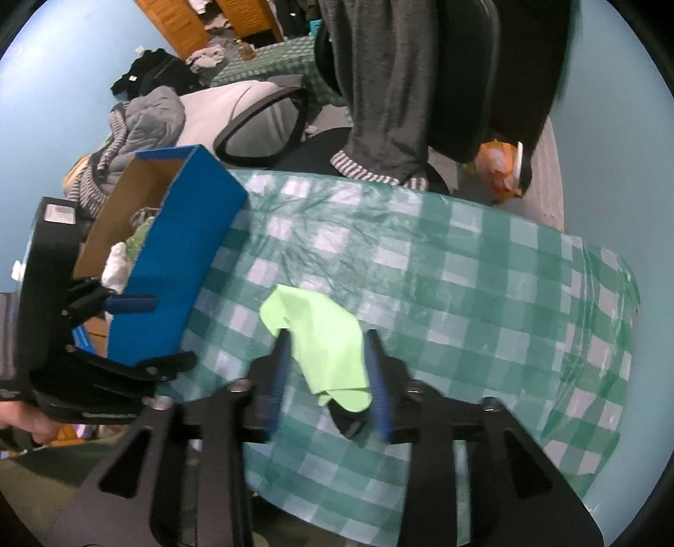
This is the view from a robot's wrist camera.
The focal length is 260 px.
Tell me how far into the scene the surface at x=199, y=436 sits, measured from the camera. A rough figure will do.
66 mm from the camera.
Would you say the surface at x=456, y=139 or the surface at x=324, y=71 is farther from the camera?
The surface at x=324, y=71 is deeper.
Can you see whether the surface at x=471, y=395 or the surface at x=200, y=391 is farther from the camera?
Looks like the surface at x=200, y=391.
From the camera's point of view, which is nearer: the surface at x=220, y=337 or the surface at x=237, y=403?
The surface at x=237, y=403 is closest.
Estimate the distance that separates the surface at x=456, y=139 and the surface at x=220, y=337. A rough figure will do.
491 mm or so.
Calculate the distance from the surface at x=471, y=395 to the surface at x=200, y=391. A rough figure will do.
Roughly 303 mm in a straight line.
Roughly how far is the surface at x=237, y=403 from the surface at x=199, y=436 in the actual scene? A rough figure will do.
Straight line: 20 mm.
